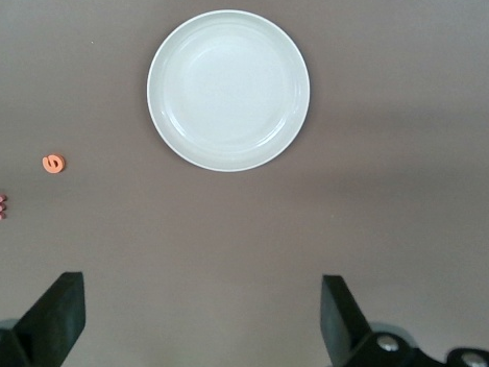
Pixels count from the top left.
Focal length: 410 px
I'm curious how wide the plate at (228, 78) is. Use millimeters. 198 millimeters.
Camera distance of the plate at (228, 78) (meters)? 0.508 meters.
